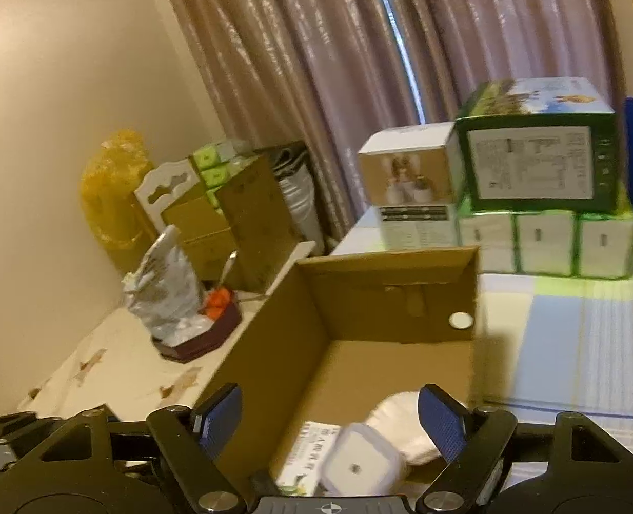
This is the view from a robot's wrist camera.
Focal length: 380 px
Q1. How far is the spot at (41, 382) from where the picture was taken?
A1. 125.4 centimetres

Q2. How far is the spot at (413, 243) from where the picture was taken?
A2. 60.1 centimetres

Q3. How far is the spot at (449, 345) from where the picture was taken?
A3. 42.7 centimetres

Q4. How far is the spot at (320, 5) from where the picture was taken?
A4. 135.2 centimetres

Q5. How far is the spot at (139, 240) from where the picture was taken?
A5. 147.5 centimetres

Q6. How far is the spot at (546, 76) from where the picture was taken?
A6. 110.4 centimetres

